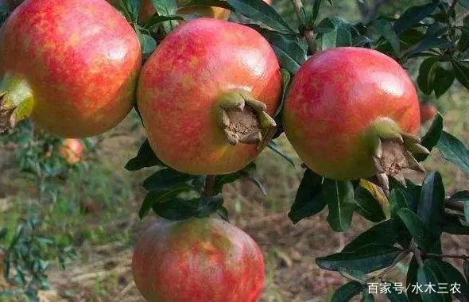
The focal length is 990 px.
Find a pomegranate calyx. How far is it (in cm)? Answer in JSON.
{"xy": [395, 152], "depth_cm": 55.1}
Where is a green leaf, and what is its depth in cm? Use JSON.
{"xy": [361, 259], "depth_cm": 64.9}
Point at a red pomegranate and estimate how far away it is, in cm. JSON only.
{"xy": [210, 96], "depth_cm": 55.8}
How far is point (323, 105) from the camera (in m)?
0.562
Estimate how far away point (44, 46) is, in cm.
56.8
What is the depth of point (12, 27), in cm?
58.6
